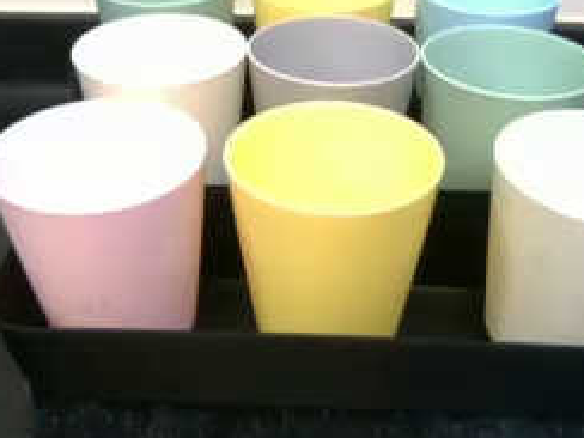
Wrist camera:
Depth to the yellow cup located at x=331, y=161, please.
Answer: 30 cm
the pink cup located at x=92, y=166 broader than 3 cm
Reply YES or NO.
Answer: YES
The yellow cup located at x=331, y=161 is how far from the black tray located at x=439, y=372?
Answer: 9 cm
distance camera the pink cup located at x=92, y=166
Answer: 28 cm
